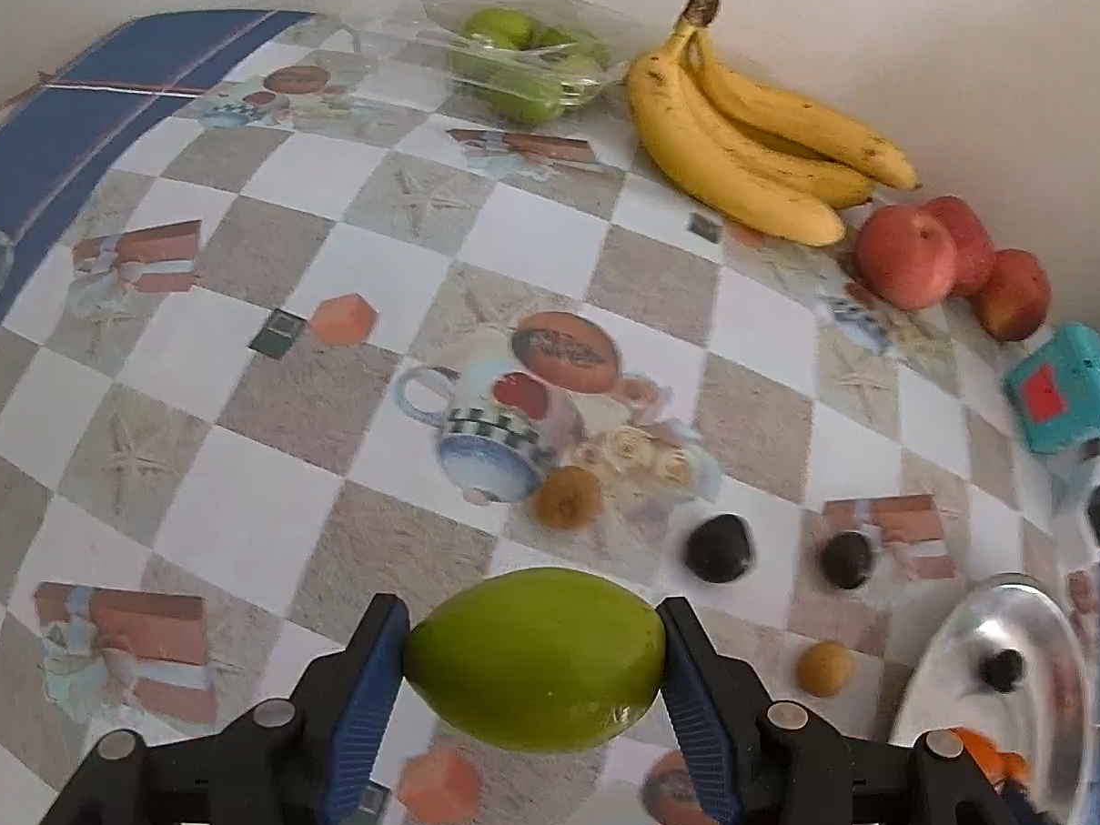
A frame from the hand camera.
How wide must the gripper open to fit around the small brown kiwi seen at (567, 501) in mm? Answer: Looks like 26 millimeters.
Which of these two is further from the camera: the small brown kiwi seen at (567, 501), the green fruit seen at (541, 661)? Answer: The small brown kiwi is farther.
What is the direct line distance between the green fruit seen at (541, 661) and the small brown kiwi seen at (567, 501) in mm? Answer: ~121 millimeters
